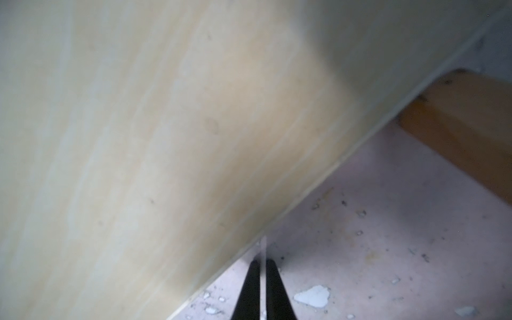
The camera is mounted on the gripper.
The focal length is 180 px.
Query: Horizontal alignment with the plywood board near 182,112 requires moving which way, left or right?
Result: left
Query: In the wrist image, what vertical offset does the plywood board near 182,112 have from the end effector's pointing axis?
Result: up: 77 millimetres
